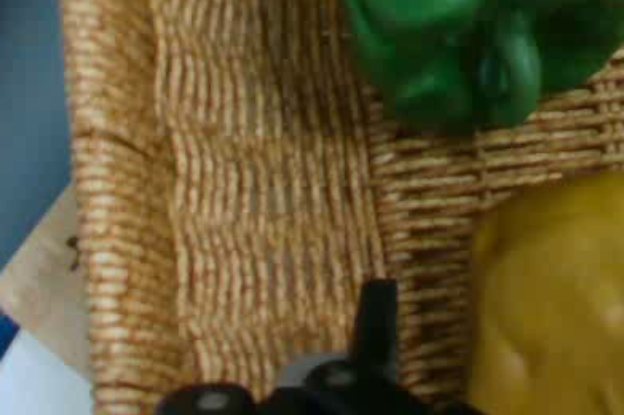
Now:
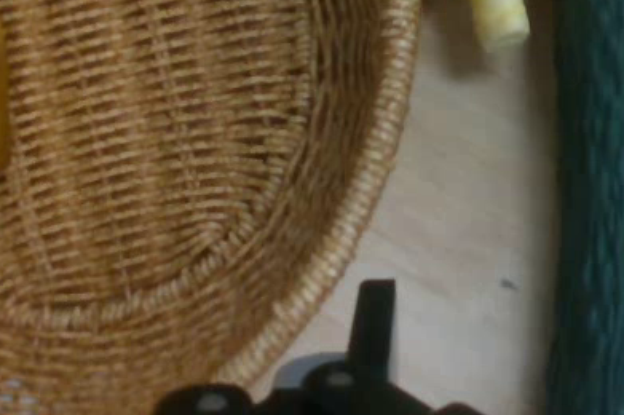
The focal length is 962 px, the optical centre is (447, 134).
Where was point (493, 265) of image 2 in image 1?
out of view
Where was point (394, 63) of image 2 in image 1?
out of view
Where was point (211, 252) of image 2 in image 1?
out of view
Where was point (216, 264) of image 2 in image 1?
out of view
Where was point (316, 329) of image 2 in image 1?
out of view
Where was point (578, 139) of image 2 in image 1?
out of view
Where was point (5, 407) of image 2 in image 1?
out of view
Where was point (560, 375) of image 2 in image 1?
out of view
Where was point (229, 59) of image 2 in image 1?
out of view
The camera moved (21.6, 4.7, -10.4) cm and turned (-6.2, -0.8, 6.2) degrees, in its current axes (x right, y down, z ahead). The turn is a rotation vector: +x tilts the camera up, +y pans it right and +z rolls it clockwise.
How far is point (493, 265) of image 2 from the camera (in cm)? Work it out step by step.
In image 1: out of view, so can't triangulate
Depth by eye ≈ 30.7 cm
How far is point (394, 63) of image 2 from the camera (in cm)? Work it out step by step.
In image 1: out of view, so can't triangulate
Depth by eye ≈ 24.2 cm
